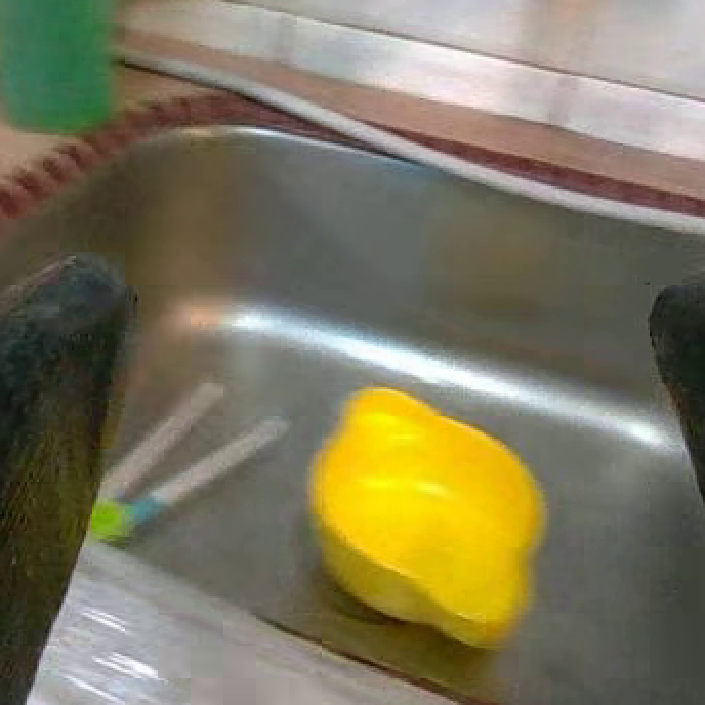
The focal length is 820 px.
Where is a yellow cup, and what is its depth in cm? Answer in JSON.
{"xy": [425, 509], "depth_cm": 39.3}
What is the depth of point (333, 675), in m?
0.172
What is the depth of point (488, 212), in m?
0.475
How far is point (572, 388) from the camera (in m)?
0.503
